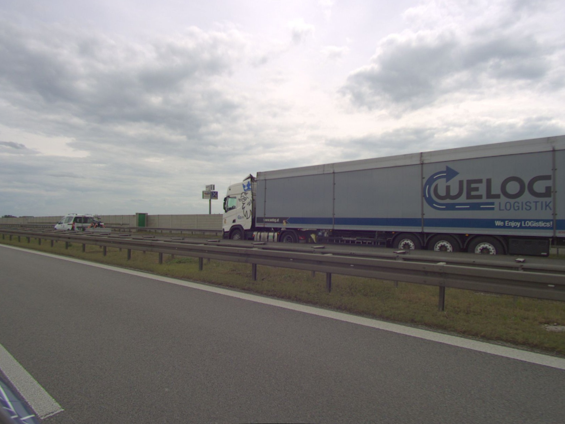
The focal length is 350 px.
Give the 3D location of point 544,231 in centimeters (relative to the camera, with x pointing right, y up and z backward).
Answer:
(780, -57, -1060)

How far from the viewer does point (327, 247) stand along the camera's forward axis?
842 cm

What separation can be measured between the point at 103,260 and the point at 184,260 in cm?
265

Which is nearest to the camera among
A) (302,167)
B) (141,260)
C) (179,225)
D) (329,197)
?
(141,260)

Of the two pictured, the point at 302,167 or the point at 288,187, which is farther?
the point at 288,187

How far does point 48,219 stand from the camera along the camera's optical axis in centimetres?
6718

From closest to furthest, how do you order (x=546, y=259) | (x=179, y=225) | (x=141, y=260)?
(x=546, y=259) → (x=141, y=260) → (x=179, y=225)

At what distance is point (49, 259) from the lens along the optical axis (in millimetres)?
12384

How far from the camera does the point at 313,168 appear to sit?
53.1ft

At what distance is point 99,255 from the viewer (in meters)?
13.6

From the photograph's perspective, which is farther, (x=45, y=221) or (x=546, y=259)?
(x=45, y=221)

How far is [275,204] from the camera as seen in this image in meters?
17.5

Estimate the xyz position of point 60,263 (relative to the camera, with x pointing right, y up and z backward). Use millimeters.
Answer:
(-7021, -1592, -11085)

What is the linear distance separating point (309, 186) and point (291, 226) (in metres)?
2.12

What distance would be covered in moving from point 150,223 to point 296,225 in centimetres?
3295

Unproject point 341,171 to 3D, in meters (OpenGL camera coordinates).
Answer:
(2.53, 1.71, -15.23)

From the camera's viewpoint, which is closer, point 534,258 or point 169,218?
point 534,258

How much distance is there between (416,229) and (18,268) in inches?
510

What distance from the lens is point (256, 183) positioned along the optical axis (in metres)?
18.8

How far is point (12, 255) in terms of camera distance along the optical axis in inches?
544

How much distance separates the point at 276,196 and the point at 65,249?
1020 centimetres

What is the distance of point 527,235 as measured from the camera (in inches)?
429

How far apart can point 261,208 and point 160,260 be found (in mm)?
7548
